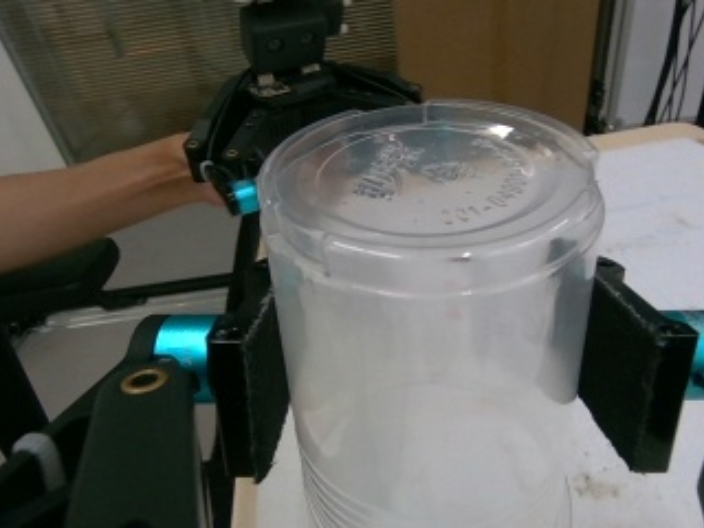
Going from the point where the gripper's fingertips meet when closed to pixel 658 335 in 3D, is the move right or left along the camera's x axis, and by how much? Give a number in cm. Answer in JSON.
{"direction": "right", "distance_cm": 2.9}

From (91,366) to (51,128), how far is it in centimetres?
151.7

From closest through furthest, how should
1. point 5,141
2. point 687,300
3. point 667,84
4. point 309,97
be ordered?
point 309,97 → point 687,300 → point 667,84 → point 5,141

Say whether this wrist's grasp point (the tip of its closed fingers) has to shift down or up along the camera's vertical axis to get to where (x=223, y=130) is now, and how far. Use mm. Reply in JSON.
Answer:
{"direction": "up", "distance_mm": 73}

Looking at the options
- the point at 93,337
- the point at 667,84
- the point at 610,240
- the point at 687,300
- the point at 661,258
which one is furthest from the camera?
the point at 93,337

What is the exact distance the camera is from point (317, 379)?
0.243 ft

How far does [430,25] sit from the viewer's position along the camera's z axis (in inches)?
68.61

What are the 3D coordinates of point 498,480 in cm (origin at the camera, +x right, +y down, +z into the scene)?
(2.4, 3.6, 7.7)

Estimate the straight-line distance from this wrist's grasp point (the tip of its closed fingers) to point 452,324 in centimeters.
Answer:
5.0

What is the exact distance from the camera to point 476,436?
72 mm

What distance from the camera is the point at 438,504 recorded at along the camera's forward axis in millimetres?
78

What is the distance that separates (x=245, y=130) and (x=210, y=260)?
1.599m

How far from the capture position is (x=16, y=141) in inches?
93.99

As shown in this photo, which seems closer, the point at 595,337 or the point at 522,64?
the point at 595,337

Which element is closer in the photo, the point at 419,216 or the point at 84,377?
the point at 419,216

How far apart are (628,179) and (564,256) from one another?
0.517 meters

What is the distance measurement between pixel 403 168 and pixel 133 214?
363 mm

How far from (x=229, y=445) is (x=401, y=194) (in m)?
0.046

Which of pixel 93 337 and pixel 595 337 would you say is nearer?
pixel 595 337

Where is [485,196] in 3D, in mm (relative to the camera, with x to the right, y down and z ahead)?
(19, -9, 66)

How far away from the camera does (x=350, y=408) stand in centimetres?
7.3

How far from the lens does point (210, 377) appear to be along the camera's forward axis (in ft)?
0.241

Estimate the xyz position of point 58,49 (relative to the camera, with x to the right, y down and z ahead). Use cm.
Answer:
(-130.3, -95.6, 218.7)

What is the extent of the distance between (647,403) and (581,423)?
229 mm

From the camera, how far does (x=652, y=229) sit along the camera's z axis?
413mm

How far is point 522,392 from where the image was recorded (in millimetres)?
70

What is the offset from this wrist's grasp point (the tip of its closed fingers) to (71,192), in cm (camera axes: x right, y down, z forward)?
(-23.0, -6.2, 26.7)
